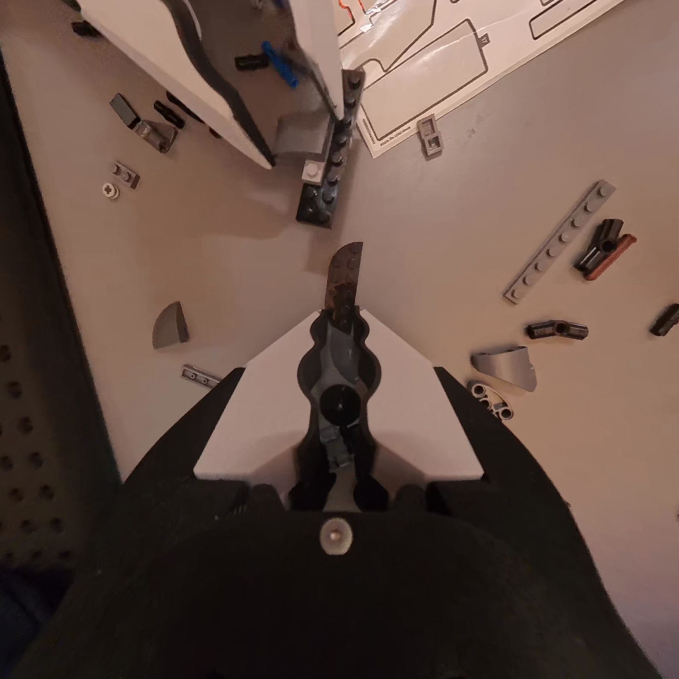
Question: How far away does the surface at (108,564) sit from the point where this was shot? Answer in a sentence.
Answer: Relative to the camera, the surface at (108,564) sits at a depth of 4.9 centimetres.

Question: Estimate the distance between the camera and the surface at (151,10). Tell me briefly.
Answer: The surface at (151,10) is at a depth of 8.3 centimetres.

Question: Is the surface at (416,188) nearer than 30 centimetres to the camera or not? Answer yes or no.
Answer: yes

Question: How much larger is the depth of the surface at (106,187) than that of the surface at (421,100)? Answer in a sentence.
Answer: Relative to the camera, the surface at (106,187) is deeper than the surface at (421,100) by 2.5 centimetres.

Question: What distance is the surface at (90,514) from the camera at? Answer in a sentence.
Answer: Along the camera's viewing axis, the surface at (90,514) is 17.5 centimetres out.

